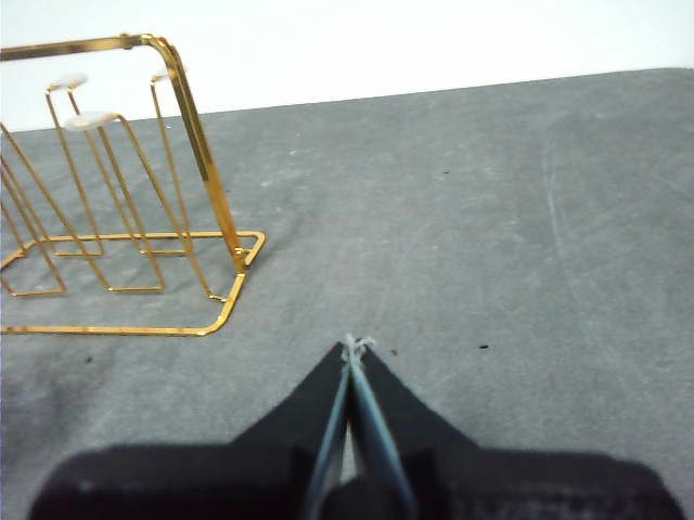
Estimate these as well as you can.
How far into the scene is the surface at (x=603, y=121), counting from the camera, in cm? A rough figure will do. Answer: About 55cm.
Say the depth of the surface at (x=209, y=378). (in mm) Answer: About 290mm.
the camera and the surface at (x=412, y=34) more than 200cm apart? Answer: No.
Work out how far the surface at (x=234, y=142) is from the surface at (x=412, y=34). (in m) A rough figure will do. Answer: About 0.29m.
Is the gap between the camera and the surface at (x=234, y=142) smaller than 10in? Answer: No.
